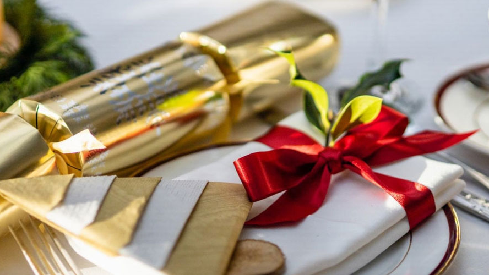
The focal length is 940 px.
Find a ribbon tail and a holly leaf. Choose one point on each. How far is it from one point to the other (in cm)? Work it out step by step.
Ribbon tail: pixel (414, 146), depth ≈ 54.8 cm
Holly leaf: pixel (311, 94), depth ≈ 57.7 cm
Gap in the image plane ≈ 6.5 cm
Depth gap = 57.7 - 54.8 = 2.9 cm
Distance = √(gap in the image plane² + depth gap²) = √(6.5² + 2.9²) = 7.1 cm
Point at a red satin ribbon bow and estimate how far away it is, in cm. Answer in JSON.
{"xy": [322, 161], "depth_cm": 52.5}
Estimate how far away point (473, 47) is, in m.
0.741
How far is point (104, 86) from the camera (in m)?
0.563
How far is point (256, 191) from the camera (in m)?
0.497
